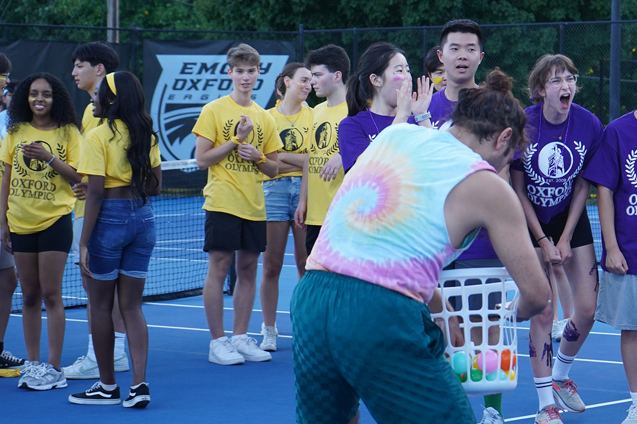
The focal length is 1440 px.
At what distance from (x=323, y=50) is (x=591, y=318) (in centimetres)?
359

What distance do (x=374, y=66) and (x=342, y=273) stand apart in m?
3.24

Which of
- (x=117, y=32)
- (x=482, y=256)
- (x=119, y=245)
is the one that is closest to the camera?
(x=482, y=256)

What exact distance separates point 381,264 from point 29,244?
5293mm

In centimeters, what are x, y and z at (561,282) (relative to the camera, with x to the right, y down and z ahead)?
(194, 56, 1150)

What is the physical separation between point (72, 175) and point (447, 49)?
2.93 metres

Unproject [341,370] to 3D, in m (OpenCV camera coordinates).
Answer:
(0.07, 0.46, 4.24)

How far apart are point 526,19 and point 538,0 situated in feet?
2.27

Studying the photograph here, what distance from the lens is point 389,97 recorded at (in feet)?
24.4

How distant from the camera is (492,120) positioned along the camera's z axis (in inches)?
175

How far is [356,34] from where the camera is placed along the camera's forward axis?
26.8 m

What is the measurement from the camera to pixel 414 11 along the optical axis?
37.3 metres

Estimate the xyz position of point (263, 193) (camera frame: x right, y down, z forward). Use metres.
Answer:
(-0.41, -0.14, 10.75)

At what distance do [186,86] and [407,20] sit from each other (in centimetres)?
1143

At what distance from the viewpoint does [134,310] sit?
8.37 m

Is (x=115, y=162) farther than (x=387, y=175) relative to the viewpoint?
Yes

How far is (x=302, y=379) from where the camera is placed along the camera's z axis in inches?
175

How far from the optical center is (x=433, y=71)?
38.2ft

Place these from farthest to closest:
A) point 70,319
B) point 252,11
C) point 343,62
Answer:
1. point 252,11
2. point 70,319
3. point 343,62

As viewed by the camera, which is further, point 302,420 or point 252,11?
point 252,11

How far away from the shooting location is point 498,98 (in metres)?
4.51

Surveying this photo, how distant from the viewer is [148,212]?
28.0 ft
